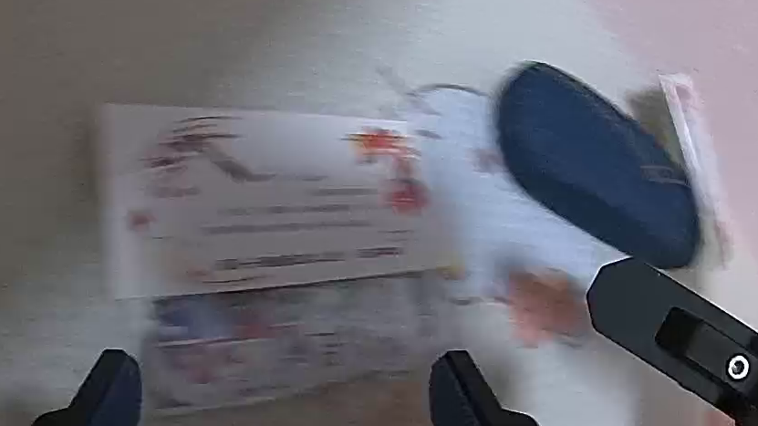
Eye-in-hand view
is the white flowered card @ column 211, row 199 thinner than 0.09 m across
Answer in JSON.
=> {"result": true}
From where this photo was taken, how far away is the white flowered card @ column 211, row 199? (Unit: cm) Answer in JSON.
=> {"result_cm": 16.2}
